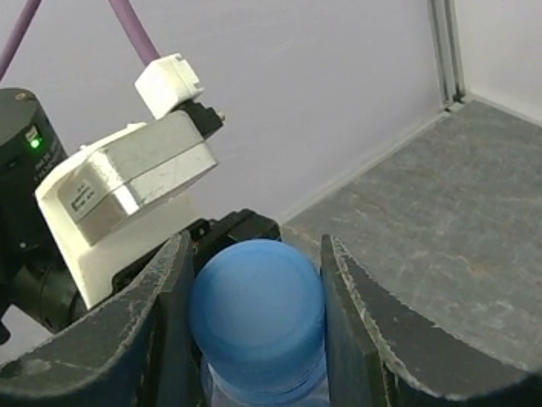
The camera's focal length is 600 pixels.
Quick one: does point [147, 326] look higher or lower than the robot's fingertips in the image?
Lower.
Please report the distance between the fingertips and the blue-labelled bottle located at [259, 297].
22 millimetres.
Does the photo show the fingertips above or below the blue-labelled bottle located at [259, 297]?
Above.
